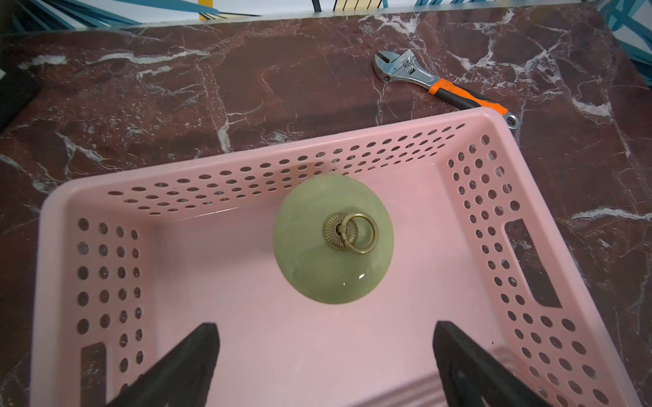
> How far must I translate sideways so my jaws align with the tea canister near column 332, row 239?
The left-right offset of the tea canister near column 332, row 239 with respect to the end effector is 0.2 inches to the right.
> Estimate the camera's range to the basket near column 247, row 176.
From the viewpoint of this photo, the basket near column 247, row 176 is 7.2 inches away.
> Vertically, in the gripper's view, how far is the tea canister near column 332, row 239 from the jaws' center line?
The tool-frame vertical offset from the gripper line to the tea canister near column 332, row 239 comes out to 0.3 inches up.
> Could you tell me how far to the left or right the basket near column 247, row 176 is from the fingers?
To line the gripper up with the basket near column 247, row 176, it needs to move 2.5 inches to the left.
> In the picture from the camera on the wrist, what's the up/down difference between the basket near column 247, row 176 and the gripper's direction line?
Aligning the fingers with the basket near column 247, row 176, as seen in the wrist camera, takes a vertical move of 0.9 inches up.
